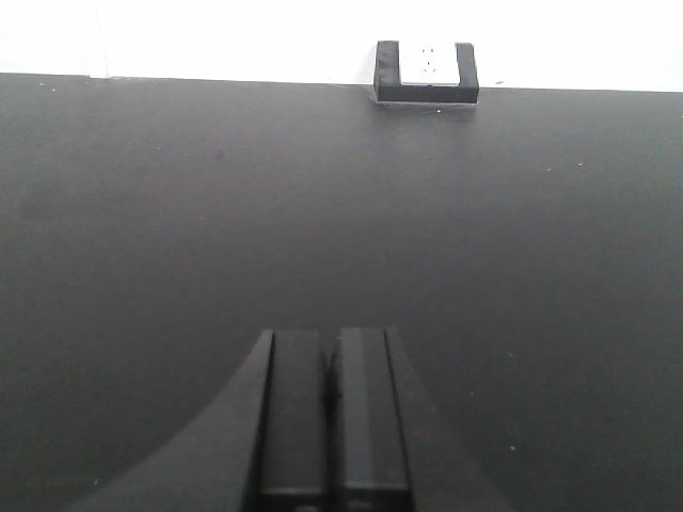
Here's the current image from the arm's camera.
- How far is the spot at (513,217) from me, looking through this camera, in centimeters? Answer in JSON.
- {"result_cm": 48.3}
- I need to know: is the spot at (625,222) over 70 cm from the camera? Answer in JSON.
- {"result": false}
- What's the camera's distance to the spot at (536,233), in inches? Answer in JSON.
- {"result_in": 18.1}
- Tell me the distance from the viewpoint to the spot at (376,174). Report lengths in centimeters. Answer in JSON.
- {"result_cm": 55.4}
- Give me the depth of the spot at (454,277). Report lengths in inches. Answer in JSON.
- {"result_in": 15.8}
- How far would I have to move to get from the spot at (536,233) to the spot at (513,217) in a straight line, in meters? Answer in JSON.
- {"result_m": 0.030}
